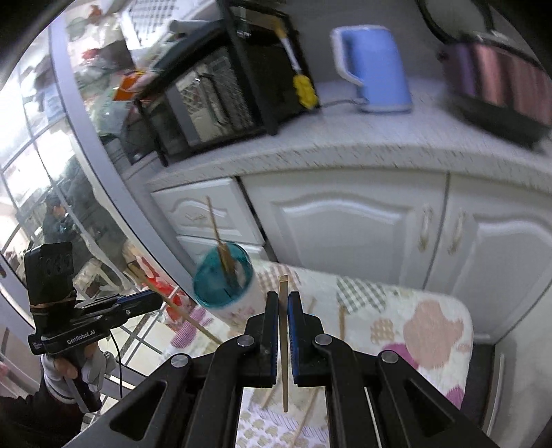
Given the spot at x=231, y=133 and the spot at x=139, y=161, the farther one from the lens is the spot at x=139, y=161.
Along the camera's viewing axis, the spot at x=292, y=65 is 454 millimetres out.
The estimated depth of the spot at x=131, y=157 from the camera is 670 millimetres.
